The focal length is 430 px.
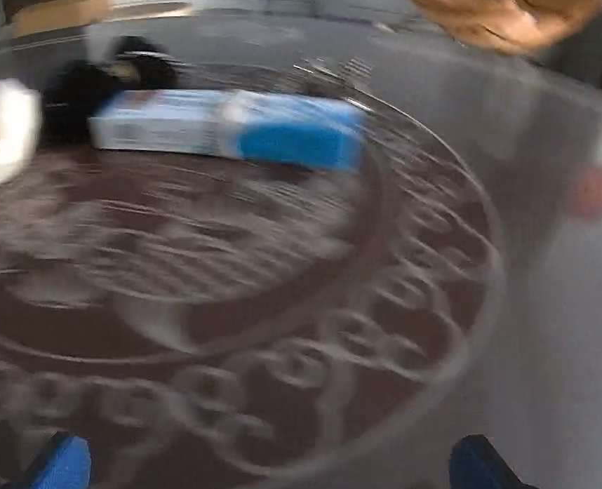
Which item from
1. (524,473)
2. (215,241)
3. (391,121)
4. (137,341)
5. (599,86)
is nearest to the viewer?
(524,473)

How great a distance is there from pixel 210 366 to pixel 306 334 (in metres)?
0.037

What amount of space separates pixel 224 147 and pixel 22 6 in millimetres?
3623

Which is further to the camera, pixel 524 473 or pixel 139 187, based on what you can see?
pixel 139 187

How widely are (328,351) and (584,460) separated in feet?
0.359

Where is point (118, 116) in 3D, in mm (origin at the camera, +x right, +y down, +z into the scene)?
(-101, -76, 223)

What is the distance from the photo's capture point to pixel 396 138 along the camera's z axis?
26.7 cm

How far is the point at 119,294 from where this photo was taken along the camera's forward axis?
0.526 feet

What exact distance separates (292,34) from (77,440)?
0.439 metres

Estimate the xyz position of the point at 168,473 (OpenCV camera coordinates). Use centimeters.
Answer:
(-4.0, 6.8, 11.2)

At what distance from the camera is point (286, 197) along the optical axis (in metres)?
0.212

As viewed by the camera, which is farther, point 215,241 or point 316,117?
point 316,117

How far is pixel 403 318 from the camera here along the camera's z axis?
0.533 feet

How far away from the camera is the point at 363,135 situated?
0.264 metres

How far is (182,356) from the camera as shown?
0.467 feet

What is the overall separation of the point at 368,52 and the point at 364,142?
19.4 centimetres

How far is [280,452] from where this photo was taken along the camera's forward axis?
4.75 inches

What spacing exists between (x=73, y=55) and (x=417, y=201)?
400 mm

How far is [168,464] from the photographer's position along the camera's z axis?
4.49 inches

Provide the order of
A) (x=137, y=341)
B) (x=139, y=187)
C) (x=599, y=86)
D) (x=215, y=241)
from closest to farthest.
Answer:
(x=137, y=341) → (x=215, y=241) → (x=139, y=187) → (x=599, y=86)

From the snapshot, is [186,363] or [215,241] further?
[215,241]

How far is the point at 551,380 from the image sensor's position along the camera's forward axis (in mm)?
146

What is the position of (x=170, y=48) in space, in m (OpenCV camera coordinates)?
(-0.124, -0.200, 0.387)
